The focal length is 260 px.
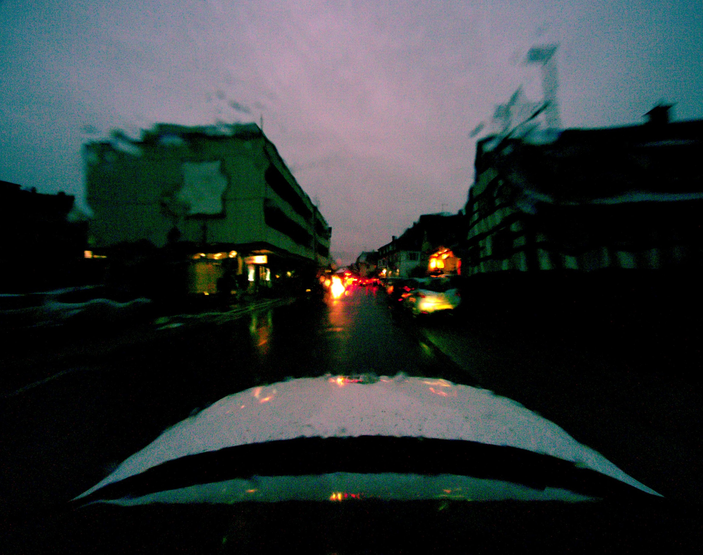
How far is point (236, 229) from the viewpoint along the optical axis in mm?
18050

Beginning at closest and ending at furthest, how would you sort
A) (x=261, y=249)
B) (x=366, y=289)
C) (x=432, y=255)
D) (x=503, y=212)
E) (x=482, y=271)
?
1. (x=503, y=212)
2. (x=482, y=271)
3. (x=261, y=249)
4. (x=432, y=255)
5. (x=366, y=289)

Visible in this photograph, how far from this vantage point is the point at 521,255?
1099 cm

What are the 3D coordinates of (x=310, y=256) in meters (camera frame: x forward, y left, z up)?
(31.42, 5.52, 2.31)

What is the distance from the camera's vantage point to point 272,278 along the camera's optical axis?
23957 mm

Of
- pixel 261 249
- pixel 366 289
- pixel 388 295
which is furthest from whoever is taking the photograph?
pixel 366 289

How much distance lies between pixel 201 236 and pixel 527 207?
19074 mm

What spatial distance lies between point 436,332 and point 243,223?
1566 centimetres

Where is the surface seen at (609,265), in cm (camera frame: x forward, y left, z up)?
(984, -946, 37)

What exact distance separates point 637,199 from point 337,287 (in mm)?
55598

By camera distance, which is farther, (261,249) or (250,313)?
(261,249)

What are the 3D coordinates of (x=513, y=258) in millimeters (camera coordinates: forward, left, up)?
(11641, -6932, 757)

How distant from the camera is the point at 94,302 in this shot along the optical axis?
8637 mm

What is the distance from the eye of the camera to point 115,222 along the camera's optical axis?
60.7ft

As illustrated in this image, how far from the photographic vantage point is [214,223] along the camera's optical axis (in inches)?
714

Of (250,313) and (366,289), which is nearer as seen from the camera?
(250,313)

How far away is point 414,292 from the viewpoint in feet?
28.2

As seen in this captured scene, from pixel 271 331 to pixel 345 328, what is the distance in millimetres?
2200

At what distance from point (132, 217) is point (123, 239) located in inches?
65.4

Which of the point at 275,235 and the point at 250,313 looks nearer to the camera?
the point at 250,313

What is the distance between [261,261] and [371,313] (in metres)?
10.7

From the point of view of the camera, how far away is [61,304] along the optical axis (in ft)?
25.5

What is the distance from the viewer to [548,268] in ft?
33.1
